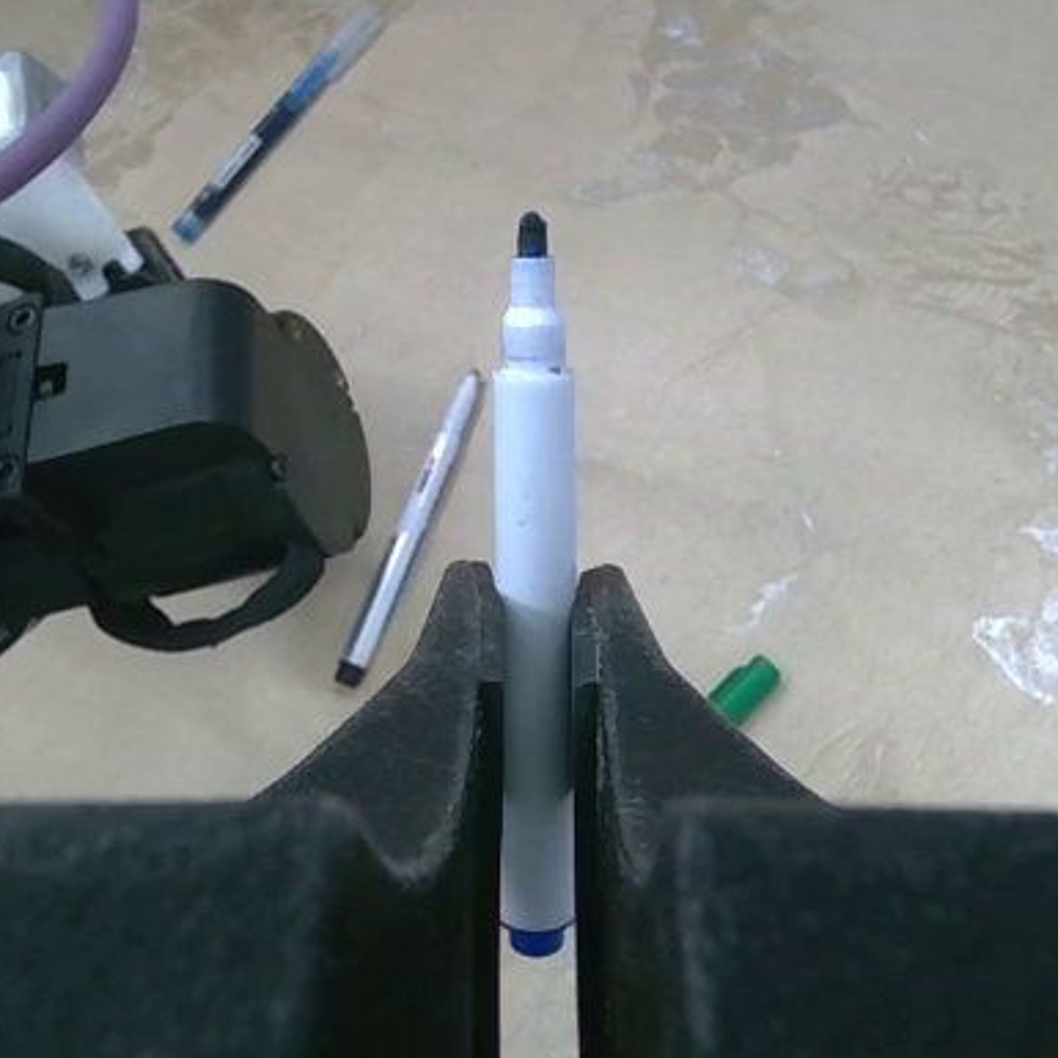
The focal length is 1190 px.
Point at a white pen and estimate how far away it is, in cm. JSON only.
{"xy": [441, 463], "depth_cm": 44.7}
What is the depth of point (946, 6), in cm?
49.0
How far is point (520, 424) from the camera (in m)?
0.12
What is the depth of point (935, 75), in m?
0.48
